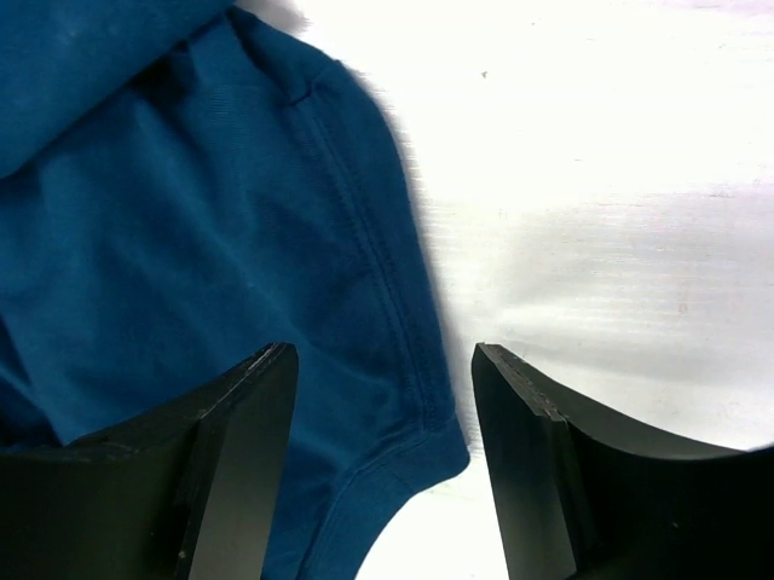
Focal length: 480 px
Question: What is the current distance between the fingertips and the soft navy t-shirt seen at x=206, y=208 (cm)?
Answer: roughly 7 cm

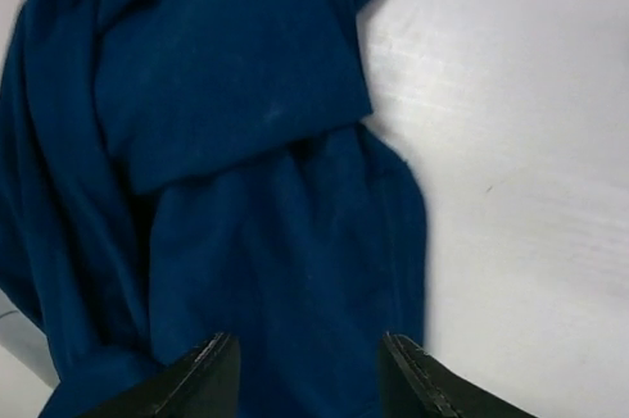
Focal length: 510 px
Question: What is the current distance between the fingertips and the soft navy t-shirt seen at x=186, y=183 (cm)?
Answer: roughly 15 cm

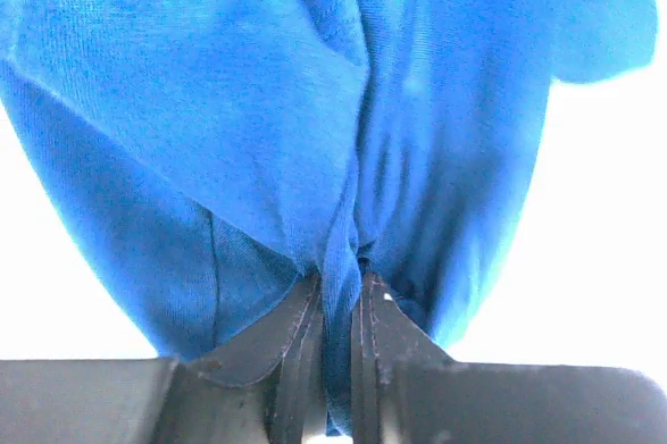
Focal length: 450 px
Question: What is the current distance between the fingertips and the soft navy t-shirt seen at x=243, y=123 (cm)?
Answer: roughly 6 cm

